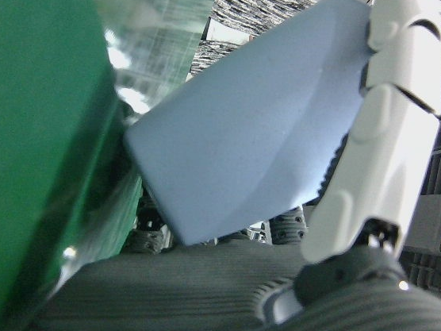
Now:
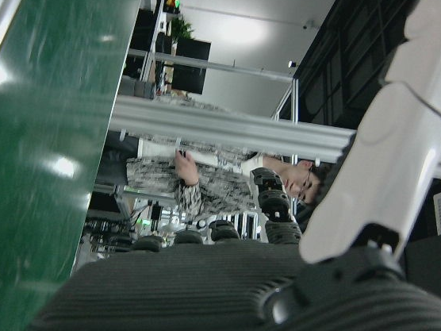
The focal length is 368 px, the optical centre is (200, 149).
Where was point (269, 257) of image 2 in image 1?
on the gripper
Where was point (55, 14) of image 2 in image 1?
out of view
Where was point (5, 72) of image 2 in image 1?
out of view
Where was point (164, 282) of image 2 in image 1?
on the gripper
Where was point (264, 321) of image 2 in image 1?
on the gripper
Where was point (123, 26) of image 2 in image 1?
out of view
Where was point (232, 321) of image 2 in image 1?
on the gripper
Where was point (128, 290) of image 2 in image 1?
on the gripper
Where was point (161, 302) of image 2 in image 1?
on the gripper
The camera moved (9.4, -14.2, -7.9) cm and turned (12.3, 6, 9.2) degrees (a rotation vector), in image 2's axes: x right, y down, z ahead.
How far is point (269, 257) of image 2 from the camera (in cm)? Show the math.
Same point in image 1: it moves with the camera, so can't triangulate
Depth by eye ~ 11.6 cm
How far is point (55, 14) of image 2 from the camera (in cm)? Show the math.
Same point in image 1: out of view, so can't triangulate
Depth by eye ~ 25.1 cm
